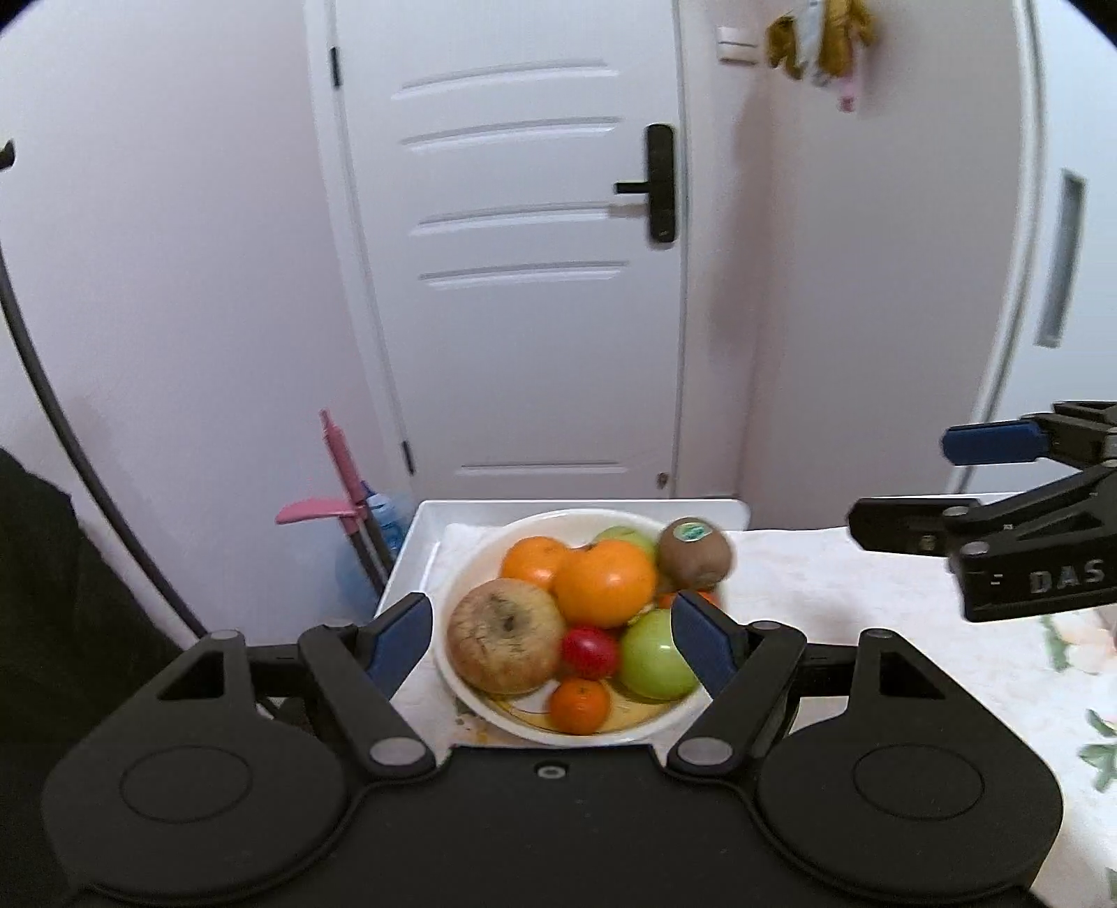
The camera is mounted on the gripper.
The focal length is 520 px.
The pink mop at x=341, y=455 is staying where it is; to get the small red fruit at x=590, y=650 there, must it go farther from the camera or closer to it?
farther

Which way does the pink mop at x=341, y=455 need to move, left or right, to be horizontally centred in the photo?
right

What horizontal direction, left or right, takes the small red fruit at x=590, y=650 to the pink mop at x=341, y=455 in this picture?
left

For moving the white door at x=531, y=245 to the kiwi at x=695, y=552, state the direction in the image: up or down.
down

Right or left? Which way must the pale floral cloth at x=873, y=601 be moved for it to appear horizontally centred in the photo?
left

To place the small red fruit at x=590, y=650 at the white door at x=531, y=245, would a person move it down or up in the picture?
up

